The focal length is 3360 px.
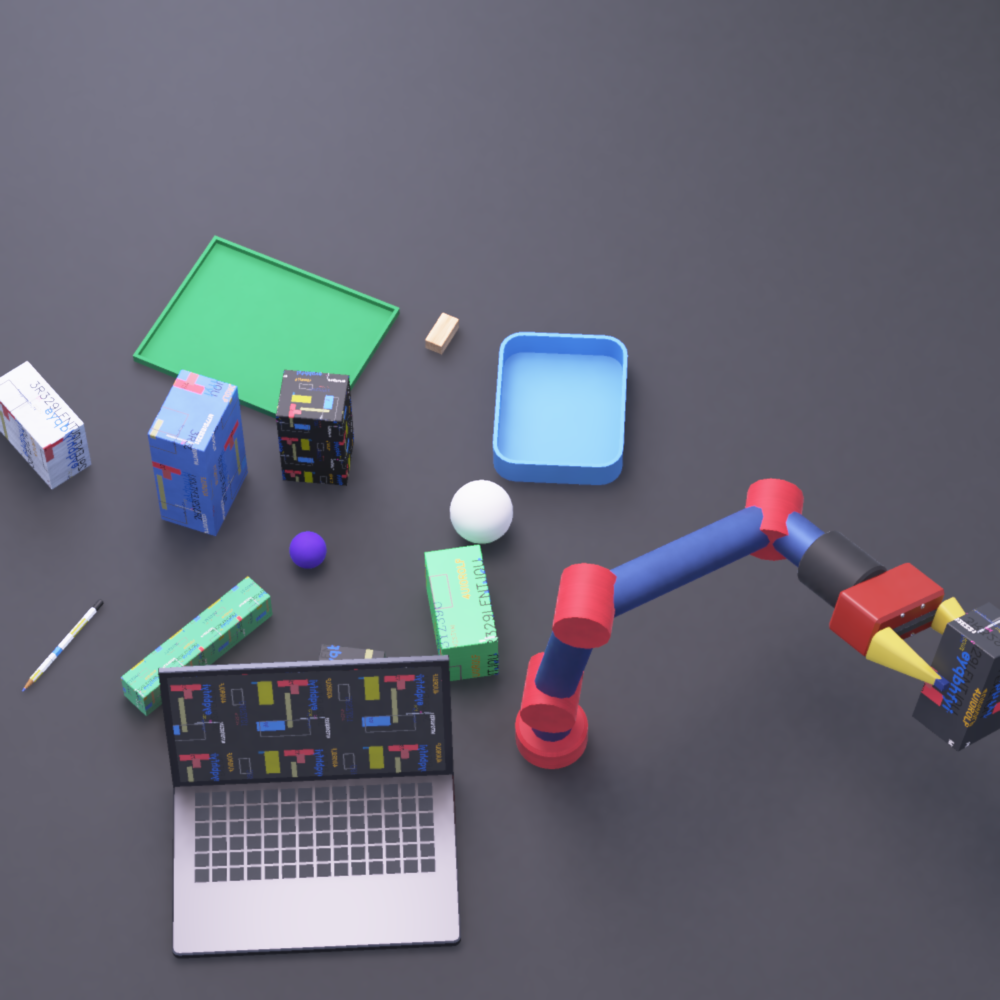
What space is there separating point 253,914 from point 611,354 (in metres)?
0.853

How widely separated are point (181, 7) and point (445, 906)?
1.362 m

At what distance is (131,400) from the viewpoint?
4037 millimetres

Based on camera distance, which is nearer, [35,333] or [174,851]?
[174,851]

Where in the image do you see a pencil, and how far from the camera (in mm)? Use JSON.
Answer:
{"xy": [64, 643], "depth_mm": 3839}

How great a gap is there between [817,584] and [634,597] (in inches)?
8.22

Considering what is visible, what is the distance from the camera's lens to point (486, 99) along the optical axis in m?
4.296

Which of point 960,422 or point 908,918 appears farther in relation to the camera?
point 960,422

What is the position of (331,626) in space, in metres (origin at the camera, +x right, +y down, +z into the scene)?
(-0.194, 0.145, 3.858)

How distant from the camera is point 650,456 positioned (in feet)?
13.078

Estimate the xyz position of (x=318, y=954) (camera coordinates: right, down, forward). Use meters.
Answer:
(-0.196, 0.491, 3.627)

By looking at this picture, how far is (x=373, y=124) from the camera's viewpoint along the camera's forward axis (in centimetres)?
427.4

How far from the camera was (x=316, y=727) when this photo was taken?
12.033 ft

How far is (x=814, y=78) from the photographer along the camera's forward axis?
4.312m

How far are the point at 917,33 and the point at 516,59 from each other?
1.711 ft

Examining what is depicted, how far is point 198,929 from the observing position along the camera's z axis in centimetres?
363.1

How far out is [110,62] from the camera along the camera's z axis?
4.335 meters

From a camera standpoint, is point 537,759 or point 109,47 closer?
point 537,759
